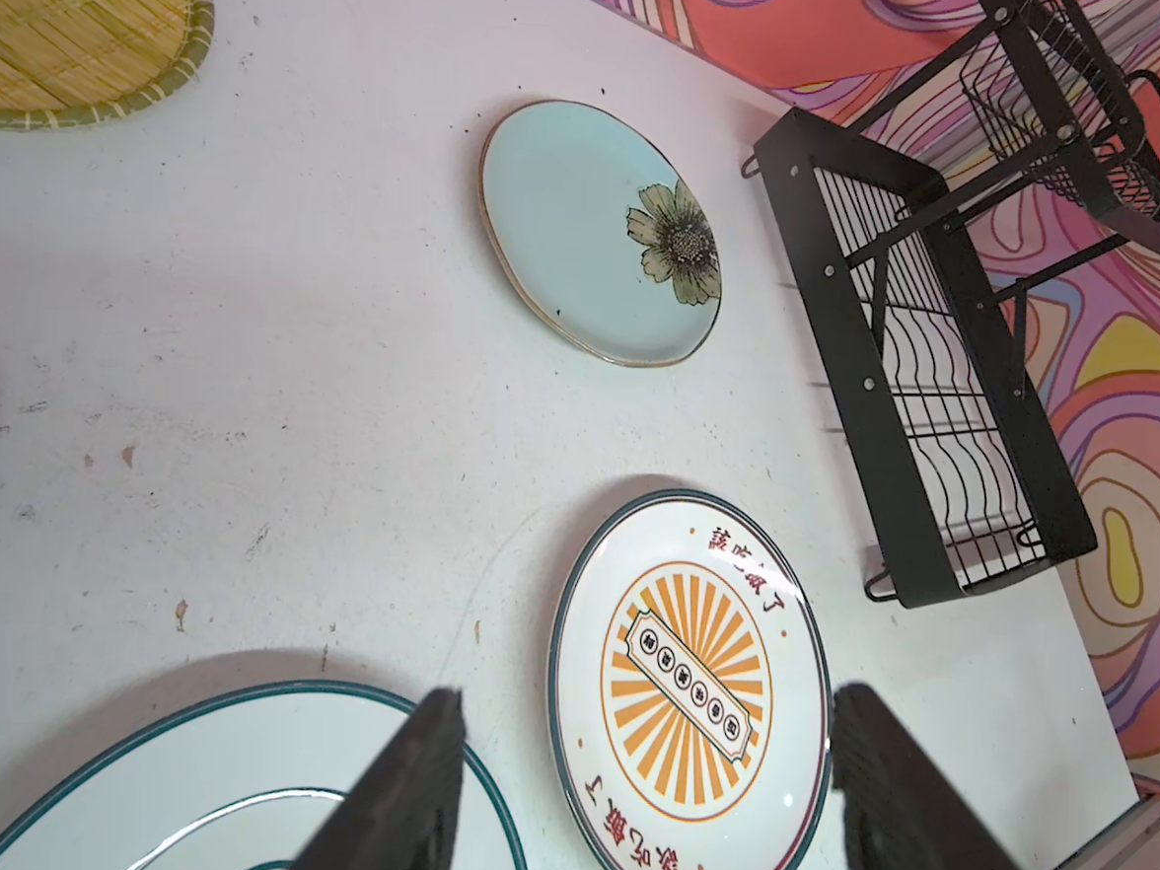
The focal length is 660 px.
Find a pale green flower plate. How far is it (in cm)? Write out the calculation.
Position in the image: (601, 235)
Edges: (515, 112), (684, 357)
Size in the image = sqrt((684 - 515)^2 + (357 - 112)^2) = 298 px
Physical size ≈ 19.7 cm
Depth = focal length * physical size / size in the image = 660 * 19.7 / 298 = 43.6 cm
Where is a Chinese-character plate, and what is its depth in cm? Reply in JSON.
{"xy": [687, 688], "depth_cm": 37.5}
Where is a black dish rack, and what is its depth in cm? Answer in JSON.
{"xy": [970, 490], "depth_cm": 61.9}
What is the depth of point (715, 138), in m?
0.629
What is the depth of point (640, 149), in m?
0.520
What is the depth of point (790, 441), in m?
0.519
